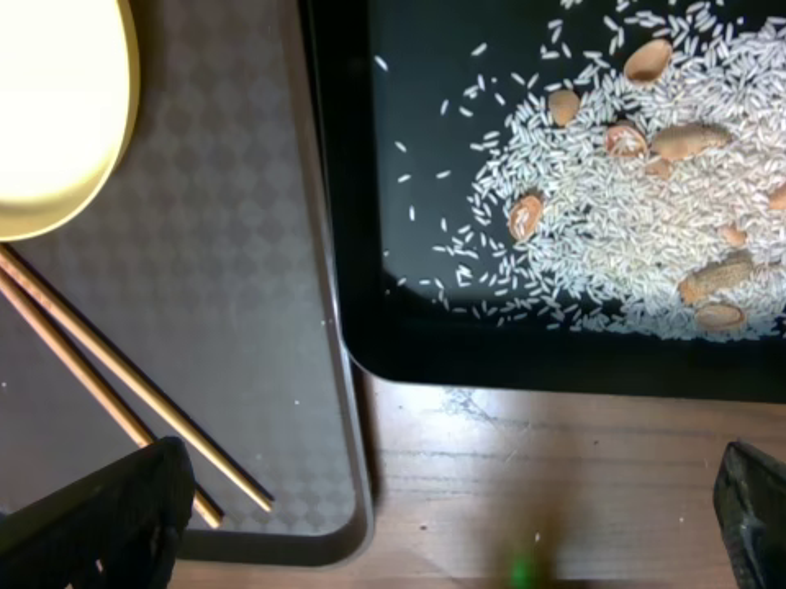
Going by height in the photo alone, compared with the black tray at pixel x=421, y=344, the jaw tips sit lower.
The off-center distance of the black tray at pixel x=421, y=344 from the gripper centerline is 1.3 cm left.
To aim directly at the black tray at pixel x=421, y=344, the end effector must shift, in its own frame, down.
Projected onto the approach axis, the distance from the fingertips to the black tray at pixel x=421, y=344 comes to 15.3 cm.
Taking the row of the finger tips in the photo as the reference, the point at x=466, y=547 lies below it.
